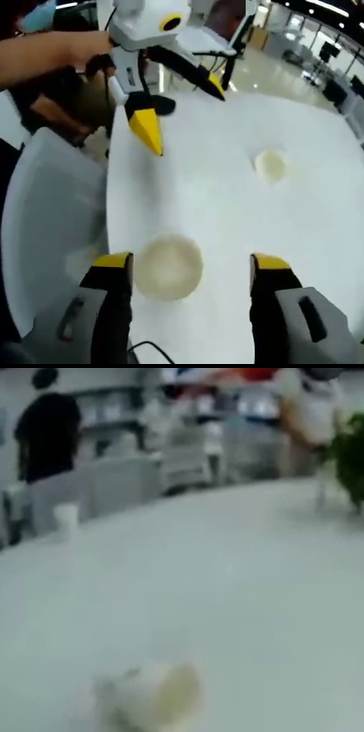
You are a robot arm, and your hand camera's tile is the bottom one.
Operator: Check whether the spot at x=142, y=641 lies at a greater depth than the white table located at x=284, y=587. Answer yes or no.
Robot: No.
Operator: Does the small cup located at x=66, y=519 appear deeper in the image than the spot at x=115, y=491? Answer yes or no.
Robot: No.
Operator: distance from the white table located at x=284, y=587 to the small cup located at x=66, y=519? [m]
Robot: Approx. 0.663 m.
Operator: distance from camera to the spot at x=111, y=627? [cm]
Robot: Approx. 47.8 cm.
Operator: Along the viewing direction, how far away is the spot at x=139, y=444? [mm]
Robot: Approx. 5164 mm.
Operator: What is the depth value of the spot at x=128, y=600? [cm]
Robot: Approx. 54.5 cm.
